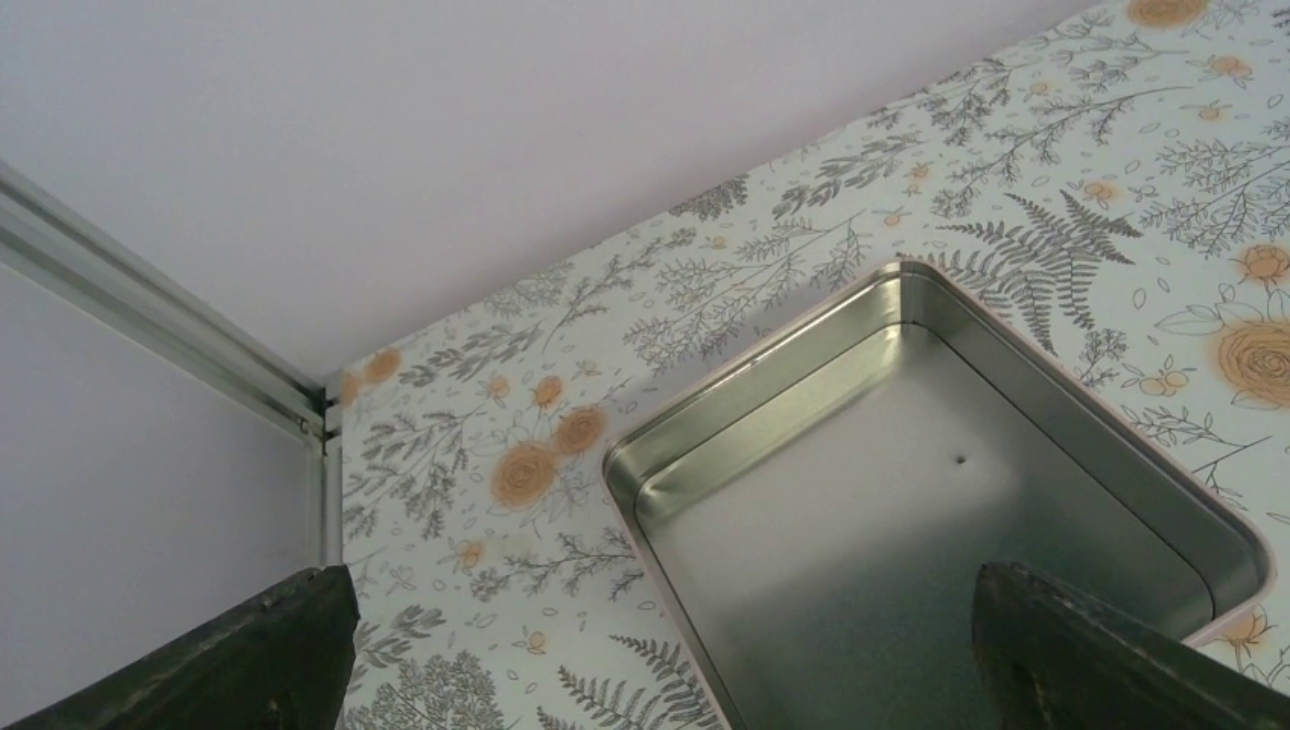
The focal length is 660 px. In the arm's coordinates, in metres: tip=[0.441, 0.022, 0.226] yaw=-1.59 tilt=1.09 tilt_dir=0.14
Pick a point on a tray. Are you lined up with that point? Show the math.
Tray: at (893, 452)
Where the gripper would land if lowered straight down: below the image
Offset right in the image ~ 0.052 m
Offset up in the image ~ 0.122 m
Image right, in the arm's axes = (cos(yaw), sin(yaw)) = (cos(-1.59), sin(-1.59)) = (-0.019, -1.000)
Image up, in the arm's axes = (-sin(yaw), cos(yaw)) = (1.000, -0.019)
Move = offset right * image right + offset up * image up = 0.052 * (-0.019, -1.000) + 0.122 * (1.000, -0.019) = (0.121, -0.054) m
New position = tip + move = (0.441, 0.022) + (0.121, -0.054) = (0.562, -0.032) m
Length of the move = sqrt(0.121**2 + (-0.054)**2) = 0.133 m
Lined up (within 0.02 m)? 0.133 >= 0.02, so no
